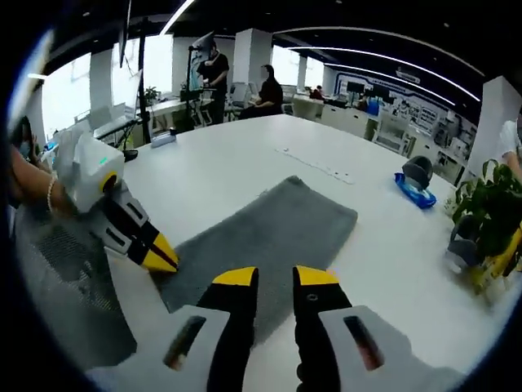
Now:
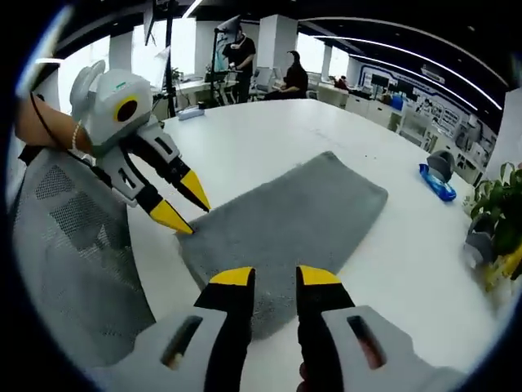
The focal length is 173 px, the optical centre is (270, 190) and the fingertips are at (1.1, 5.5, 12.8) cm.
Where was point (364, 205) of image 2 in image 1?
[333, 227]
